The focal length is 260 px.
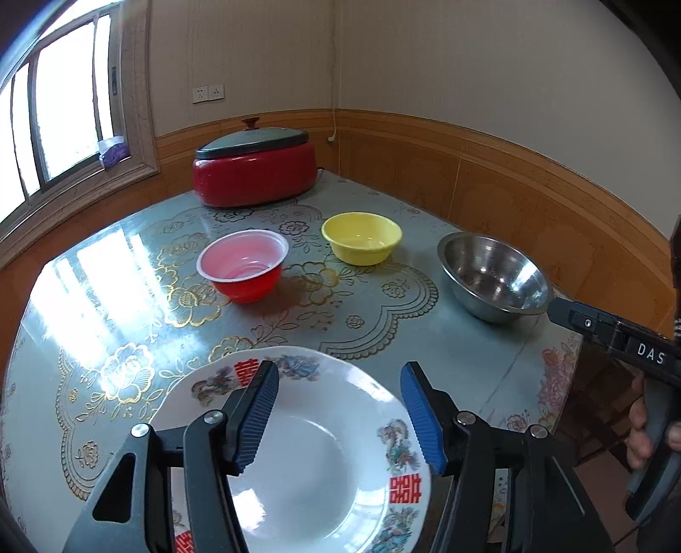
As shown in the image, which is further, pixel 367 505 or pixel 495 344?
pixel 495 344

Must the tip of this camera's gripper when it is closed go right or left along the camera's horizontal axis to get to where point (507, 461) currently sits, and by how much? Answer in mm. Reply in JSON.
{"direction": "right", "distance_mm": 50}

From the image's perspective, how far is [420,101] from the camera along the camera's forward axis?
3.189ft

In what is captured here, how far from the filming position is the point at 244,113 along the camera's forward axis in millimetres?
1088

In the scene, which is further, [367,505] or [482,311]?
[482,311]

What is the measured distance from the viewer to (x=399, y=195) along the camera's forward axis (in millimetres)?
1405

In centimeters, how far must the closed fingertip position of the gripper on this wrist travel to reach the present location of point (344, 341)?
15.0

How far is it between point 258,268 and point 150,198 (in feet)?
3.830

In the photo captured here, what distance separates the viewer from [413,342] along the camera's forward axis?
279 mm

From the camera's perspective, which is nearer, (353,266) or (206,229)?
(353,266)

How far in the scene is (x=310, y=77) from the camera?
3.783 feet

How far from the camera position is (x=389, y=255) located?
40.7 cm

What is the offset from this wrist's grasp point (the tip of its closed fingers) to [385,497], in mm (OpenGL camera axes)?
(33, -106, -11)

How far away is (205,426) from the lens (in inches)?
2.64

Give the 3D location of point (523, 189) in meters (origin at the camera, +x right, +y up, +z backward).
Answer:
(0.764, 0.443, -0.814)

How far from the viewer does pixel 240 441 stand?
67 millimetres

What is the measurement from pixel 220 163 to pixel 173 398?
48.7 cm

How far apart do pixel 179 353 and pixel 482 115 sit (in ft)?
4.153

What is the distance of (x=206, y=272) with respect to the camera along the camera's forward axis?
0.953ft

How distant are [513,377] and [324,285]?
0.266 meters

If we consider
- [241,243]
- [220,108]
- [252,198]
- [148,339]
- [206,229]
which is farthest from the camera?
[220,108]

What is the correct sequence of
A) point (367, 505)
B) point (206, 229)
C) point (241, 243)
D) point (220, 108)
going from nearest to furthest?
point (367, 505)
point (241, 243)
point (206, 229)
point (220, 108)

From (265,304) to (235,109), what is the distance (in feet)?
4.316

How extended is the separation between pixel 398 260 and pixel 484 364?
0.205m

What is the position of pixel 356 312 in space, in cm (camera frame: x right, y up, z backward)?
(2.2, -1.9, -31.2)

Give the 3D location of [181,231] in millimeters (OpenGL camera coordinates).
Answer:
(-335, 140, -472)

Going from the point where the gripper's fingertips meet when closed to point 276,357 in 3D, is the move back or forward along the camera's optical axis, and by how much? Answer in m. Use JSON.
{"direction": "forward", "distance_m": 0.073}
